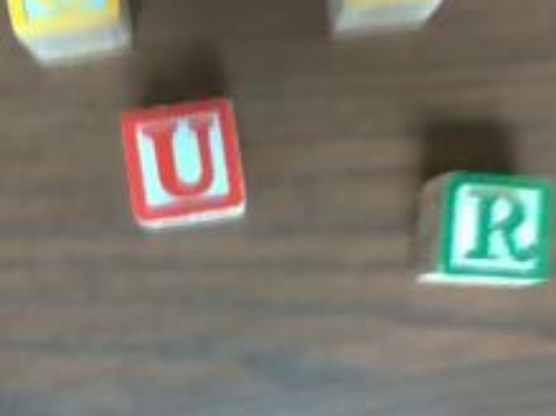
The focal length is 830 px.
**For this image, determine the depth of pixel x=34, y=402. Answer in a sentence.**
The camera is separated from pixel x=34, y=402 by 243 mm.

**How far off is pixel x=257, y=234 from whoever took this picture? Answer in a sentence.**
The depth of pixel x=257, y=234 is 250 mm.

**quick q: pixel x=440, y=224 under 100 mm from the cam?**
no

**What distance separates pixel x=237, y=336 from the camera? Answer in a sentence.**
The distance from the camera to pixel x=237, y=336 comes out to 248 mm.

